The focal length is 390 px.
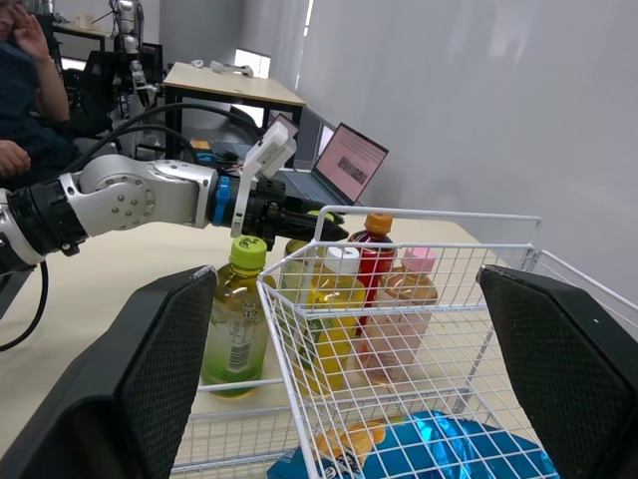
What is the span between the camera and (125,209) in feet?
1.08

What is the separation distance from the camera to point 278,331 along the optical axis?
0.21m

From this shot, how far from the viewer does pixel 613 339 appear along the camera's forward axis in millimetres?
64

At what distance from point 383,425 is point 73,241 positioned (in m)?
0.28

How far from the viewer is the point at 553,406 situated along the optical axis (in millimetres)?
73

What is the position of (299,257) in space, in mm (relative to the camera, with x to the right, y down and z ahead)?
(-12, 10, 243)

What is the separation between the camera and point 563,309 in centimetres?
7.1

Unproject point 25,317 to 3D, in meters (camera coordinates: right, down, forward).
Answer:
(-0.301, 0.079, 0.395)

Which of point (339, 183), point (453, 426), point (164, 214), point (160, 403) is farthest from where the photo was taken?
point (339, 183)

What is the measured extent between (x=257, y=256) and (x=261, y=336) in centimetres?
8.0

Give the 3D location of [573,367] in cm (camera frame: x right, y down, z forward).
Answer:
(4.5, 2.2, 6.7)

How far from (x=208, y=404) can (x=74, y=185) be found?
223 millimetres

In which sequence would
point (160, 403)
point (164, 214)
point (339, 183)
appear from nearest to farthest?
point (160, 403), point (164, 214), point (339, 183)

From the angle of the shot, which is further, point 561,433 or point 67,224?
point 67,224

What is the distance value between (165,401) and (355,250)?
277mm

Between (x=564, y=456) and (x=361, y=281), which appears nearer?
(x=564, y=456)

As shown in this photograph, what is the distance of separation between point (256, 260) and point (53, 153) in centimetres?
113.5

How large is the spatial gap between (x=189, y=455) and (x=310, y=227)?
221mm

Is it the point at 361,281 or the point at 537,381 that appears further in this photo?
the point at 361,281

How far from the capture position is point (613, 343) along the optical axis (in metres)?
0.06

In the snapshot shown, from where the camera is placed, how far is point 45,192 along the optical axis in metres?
0.31

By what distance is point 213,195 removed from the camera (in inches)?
14.26

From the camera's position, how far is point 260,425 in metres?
0.34
